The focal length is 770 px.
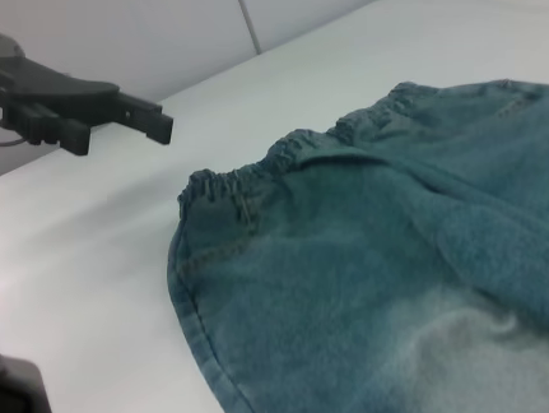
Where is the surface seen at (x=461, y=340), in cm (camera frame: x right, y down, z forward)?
(9.4, 6.7, 39.1)

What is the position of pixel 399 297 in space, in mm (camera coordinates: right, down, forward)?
(71, 52, 439)

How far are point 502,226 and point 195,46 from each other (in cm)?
62.2

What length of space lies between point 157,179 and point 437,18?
0.371 meters

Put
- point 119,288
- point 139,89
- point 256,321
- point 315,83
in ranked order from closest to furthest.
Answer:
point 256,321, point 119,288, point 315,83, point 139,89

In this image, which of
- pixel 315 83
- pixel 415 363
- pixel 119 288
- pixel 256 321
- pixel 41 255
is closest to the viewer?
pixel 415 363

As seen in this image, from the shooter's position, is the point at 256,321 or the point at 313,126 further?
the point at 313,126

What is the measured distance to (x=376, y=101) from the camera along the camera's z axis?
27.89 inches

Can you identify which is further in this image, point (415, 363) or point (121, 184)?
point (121, 184)

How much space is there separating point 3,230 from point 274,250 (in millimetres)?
356

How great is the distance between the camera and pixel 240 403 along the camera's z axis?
403 mm

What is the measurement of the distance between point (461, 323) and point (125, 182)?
0.438 m

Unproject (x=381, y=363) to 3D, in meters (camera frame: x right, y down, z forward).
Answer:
(0.055, 0.080, 0.398)

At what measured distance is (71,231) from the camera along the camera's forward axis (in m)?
0.699

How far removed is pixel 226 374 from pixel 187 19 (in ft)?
2.016

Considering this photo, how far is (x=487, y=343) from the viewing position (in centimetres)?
38.5

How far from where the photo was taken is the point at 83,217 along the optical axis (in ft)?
2.350

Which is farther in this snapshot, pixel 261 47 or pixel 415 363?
pixel 261 47

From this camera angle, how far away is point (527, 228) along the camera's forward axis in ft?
1.485

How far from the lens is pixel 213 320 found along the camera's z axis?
47.9 centimetres

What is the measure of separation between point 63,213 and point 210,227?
0.700ft

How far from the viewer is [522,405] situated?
0.345m

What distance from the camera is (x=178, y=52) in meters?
0.958
